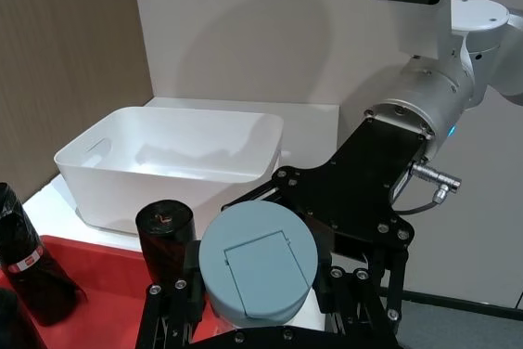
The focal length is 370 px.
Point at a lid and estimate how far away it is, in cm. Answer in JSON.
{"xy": [259, 252], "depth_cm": 15.6}
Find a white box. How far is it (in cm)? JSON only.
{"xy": [145, 155], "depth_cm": 66.5}
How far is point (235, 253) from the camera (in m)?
0.16
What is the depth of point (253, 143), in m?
0.62
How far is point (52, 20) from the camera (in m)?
0.63
